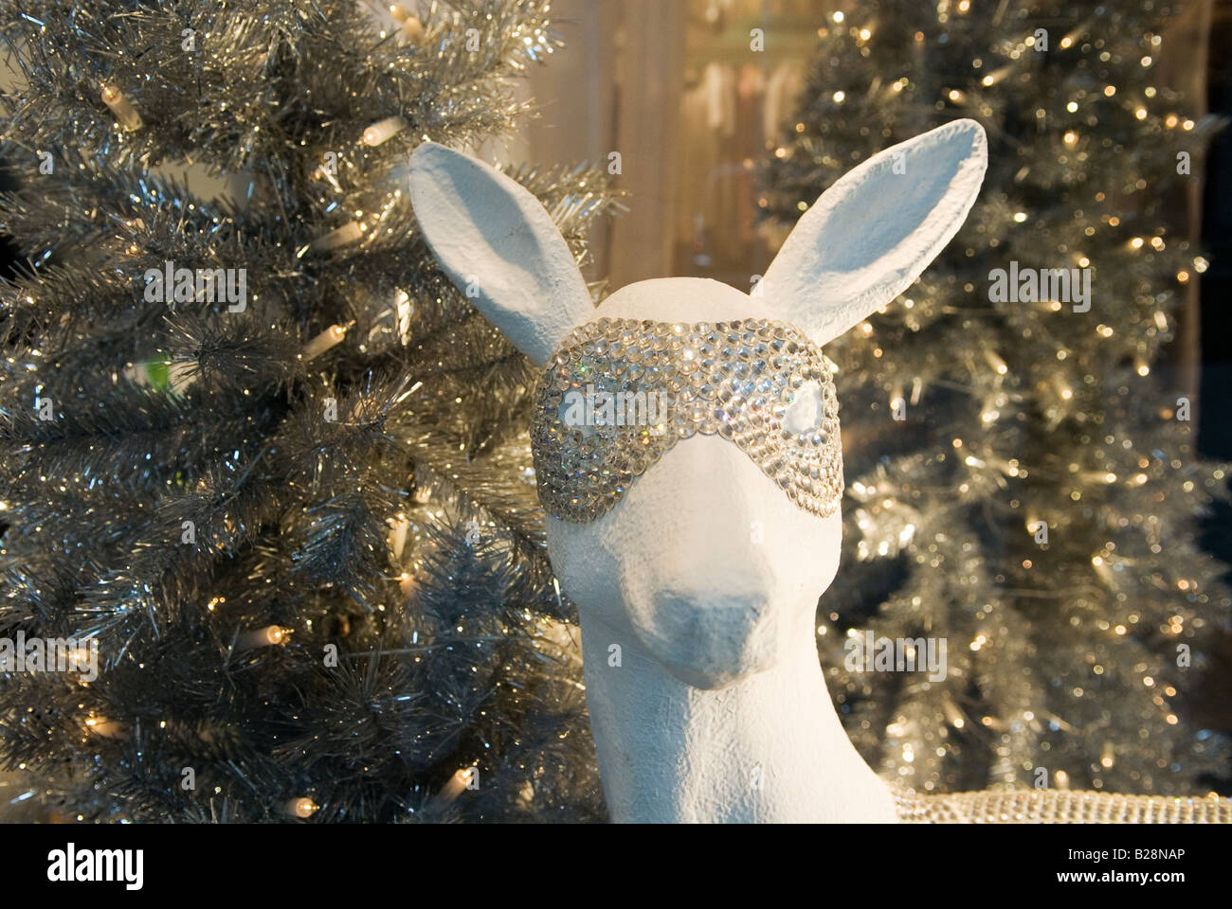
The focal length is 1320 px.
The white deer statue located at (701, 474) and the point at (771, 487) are 4.1 cm apart.
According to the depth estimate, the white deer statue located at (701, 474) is 69.3 cm from the camera.
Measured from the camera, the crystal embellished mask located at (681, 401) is 70.6 cm away.
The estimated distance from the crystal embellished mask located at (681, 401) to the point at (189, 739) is 45.5 cm.
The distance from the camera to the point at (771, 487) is 70.5 cm.
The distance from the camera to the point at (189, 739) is 91.8 cm.
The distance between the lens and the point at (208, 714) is 92.3 cm.
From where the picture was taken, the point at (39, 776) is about 93.2 cm away.
